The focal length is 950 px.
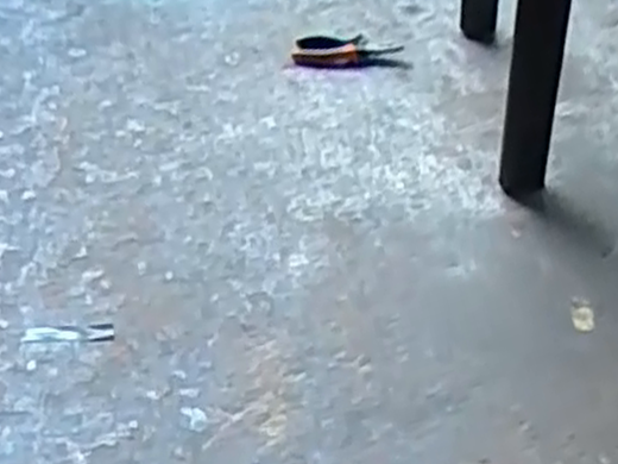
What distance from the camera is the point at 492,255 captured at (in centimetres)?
106.8

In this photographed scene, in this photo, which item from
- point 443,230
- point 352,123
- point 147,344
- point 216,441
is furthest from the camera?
point 352,123

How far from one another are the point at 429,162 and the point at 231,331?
0.349 meters

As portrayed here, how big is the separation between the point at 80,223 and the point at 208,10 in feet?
1.581

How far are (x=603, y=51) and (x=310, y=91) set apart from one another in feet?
1.380

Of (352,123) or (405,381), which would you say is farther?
(352,123)

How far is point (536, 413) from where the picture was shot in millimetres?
912

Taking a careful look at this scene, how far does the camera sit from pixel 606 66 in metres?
1.318

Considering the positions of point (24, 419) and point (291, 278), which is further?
point (291, 278)

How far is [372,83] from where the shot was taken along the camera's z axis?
1.311 metres

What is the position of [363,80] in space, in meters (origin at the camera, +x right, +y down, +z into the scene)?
(0.076, -0.212, 1.322)

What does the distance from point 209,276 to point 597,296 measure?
0.426 metres

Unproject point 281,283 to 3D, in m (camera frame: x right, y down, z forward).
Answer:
(-0.031, 0.058, 1.063)

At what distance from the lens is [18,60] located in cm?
146.1

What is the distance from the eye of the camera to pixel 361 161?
1.199m

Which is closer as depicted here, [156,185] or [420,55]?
[156,185]

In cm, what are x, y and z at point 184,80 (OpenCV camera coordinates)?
(-18.1, -22.0, 137.6)

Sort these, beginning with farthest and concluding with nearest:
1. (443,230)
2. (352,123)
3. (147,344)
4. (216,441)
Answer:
(352,123) > (443,230) > (147,344) > (216,441)

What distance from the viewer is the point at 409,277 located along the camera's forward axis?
41.44 inches

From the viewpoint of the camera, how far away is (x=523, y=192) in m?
1.153

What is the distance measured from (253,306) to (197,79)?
46.6cm

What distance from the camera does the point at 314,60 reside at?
137.4cm

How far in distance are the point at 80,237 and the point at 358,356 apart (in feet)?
1.257
